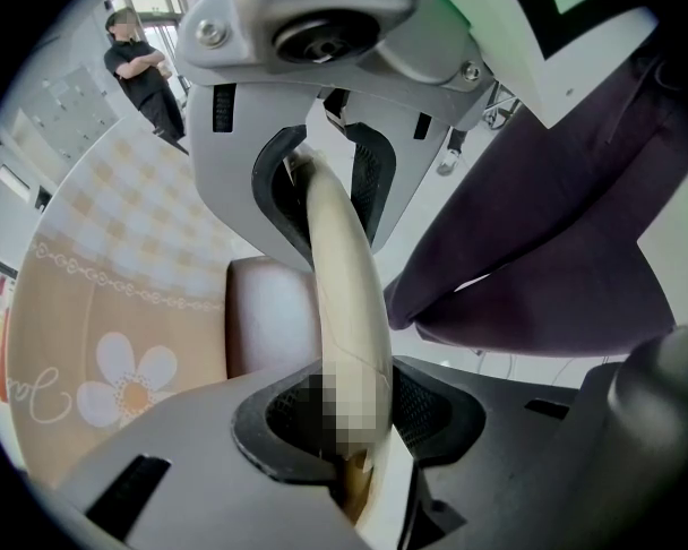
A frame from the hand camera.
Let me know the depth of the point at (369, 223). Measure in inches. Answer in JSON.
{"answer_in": 4.2}

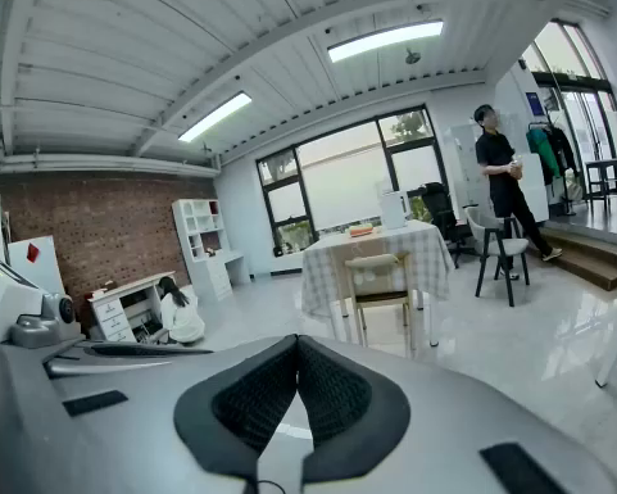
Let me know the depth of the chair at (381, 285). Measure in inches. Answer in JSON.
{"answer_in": 44.2}

